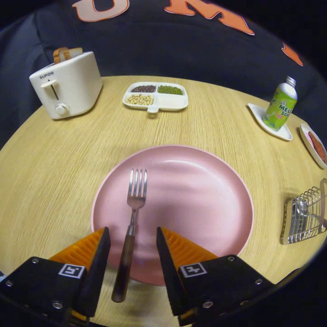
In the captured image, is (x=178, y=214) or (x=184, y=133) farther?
(x=184, y=133)

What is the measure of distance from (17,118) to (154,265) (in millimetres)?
941

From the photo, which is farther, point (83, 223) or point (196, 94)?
point (196, 94)

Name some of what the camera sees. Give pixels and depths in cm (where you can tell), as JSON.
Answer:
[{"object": "wooden table", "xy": [43, 173], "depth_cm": 20.5}, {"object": "wire cutlery holder", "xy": [307, 213]}, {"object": "pink plate", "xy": [202, 204], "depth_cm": 19.2}]

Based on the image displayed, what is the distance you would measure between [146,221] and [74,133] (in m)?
0.25

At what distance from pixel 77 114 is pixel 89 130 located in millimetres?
72

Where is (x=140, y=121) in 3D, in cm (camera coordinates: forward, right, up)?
(29.4, -4.4, 10.0)

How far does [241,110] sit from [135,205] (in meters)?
0.40

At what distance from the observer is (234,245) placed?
5.85 inches

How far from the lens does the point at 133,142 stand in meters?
0.26

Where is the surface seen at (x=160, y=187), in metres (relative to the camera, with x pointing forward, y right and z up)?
(0.202, -0.003, -0.038)

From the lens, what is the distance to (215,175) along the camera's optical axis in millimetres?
214

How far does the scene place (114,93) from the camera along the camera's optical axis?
371 mm

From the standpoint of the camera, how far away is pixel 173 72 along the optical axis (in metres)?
0.52

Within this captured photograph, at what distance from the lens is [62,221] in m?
0.16

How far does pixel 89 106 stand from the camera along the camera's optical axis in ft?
0.96

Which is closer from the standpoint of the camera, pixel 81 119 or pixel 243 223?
pixel 243 223

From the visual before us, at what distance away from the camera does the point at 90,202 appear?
0.18 m
